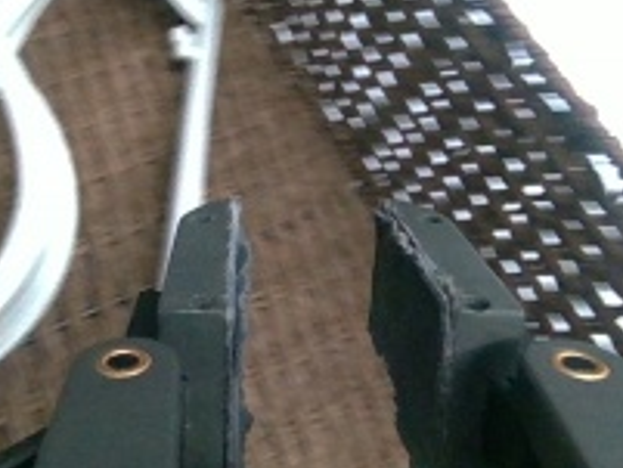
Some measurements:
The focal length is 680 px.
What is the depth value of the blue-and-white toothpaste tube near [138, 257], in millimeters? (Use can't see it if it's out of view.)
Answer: can't see it
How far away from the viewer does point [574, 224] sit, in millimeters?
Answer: 229
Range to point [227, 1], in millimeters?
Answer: 336
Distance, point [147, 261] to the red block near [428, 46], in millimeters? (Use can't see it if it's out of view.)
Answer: can't see it
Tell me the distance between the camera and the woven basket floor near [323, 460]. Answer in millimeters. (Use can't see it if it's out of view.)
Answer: 251
